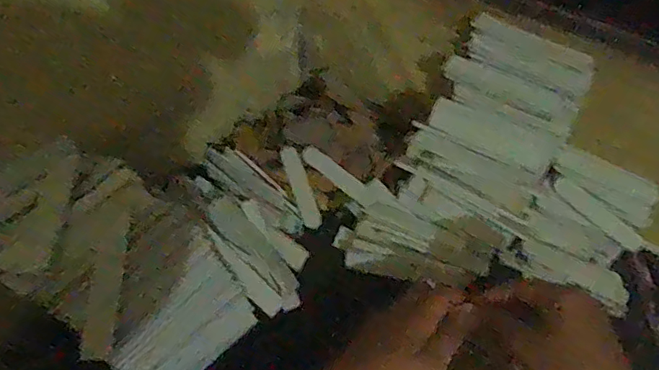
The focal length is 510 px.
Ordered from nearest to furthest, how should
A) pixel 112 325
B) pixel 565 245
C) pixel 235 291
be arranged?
pixel 112 325 < pixel 235 291 < pixel 565 245

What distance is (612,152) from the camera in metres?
0.475

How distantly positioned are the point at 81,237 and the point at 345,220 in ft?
0.802

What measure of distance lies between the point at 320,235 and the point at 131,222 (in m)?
0.186

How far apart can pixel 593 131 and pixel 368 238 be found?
0.764 ft

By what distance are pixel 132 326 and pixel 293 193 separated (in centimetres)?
19.9

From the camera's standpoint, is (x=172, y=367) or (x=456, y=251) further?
(x=456, y=251)

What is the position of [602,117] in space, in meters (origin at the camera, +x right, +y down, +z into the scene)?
(0.249, -0.061, 0.466)

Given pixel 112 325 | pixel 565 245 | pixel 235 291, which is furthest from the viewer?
pixel 565 245

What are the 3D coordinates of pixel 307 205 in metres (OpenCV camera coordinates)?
(-0.022, 0.021, 0.518)

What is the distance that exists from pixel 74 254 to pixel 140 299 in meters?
0.059

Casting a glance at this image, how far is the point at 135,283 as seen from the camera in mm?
387

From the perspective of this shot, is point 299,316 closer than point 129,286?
No

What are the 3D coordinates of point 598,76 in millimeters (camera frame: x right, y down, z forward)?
(237, -96, 451)

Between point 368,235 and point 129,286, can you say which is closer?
point 129,286

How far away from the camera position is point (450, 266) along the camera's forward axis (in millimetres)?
470

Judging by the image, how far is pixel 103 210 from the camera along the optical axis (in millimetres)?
375

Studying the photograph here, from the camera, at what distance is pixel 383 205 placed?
1.679ft

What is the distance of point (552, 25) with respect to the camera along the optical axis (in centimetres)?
45.3

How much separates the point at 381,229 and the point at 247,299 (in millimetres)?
145

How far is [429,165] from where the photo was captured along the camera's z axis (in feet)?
1.614

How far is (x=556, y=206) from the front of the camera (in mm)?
488

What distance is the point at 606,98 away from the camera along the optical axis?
0.461 meters
